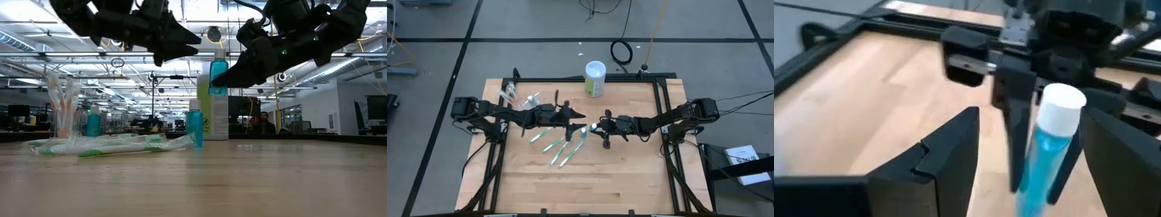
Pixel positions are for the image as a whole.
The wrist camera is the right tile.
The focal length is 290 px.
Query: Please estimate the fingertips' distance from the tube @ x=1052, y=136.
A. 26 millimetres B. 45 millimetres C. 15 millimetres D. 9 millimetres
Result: B.
